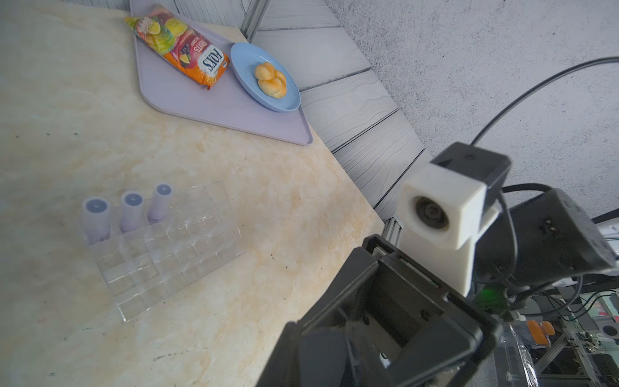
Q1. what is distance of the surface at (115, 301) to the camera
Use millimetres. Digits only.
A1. 233

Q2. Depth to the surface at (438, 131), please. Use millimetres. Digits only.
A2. 600

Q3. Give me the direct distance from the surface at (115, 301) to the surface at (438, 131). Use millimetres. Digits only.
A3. 724

